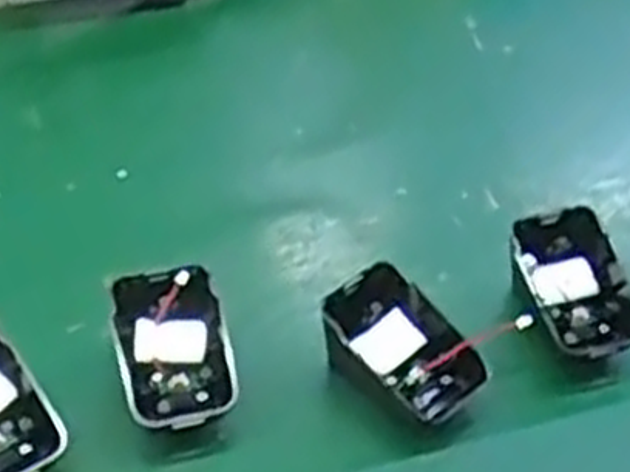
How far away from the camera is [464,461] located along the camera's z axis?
47.3 cm

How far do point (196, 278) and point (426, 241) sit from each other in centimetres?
12.6

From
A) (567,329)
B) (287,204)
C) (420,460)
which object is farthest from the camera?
(287,204)

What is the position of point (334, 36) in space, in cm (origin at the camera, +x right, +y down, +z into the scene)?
(1.2, -12.7, 75.4)

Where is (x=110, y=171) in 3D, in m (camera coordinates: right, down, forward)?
(-0.106, -0.033, 0.616)

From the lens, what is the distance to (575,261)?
52.9 centimetres

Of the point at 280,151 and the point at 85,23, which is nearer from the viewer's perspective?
the point at 280,151

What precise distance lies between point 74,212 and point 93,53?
0.212m

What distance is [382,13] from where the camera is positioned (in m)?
0.767

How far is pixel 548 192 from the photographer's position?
0.614 m

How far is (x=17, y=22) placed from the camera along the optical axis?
760 millimetres

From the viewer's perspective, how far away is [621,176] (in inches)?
24.19

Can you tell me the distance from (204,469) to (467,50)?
1.079 feet

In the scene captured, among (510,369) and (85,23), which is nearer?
(510,369)

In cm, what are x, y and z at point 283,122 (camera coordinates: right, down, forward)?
(-1.7, -6.2, 65.2)

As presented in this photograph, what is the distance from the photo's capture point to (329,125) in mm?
647

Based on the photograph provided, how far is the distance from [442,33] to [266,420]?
312mm

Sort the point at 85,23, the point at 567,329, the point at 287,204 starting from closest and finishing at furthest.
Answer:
the point at 567,329 < the point at 287,204 < the point at 85,23

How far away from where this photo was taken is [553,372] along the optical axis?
20.63 inches

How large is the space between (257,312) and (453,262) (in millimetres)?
96

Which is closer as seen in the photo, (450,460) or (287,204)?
(450,460)

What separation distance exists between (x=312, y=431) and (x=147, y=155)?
0.205 meters

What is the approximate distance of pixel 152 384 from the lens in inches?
19.24
